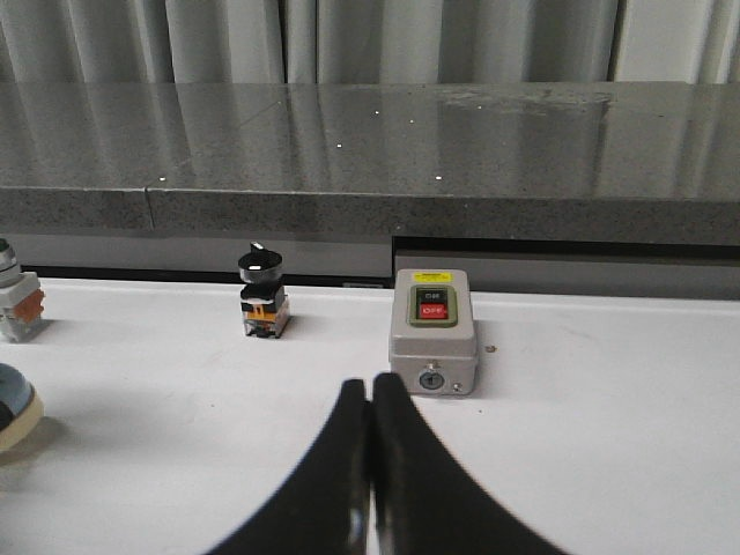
- At what distance from the camera does the point at (709, 28) appear? Use a full sentence.
- Relative to the camera, the point at (709, 28) sits at a depth of 948 millimeters.
- What distance separates the point at (476, 377) from the camera? Use a full sentence.
- The depth of the point at (476, 377) is 413 millimeters.
- So how far away from us is the point at (415, 273) in this picture? Use a full sentence.
- As far as I can tell, the point at (415, 273) is 451 millimeters from the camera.
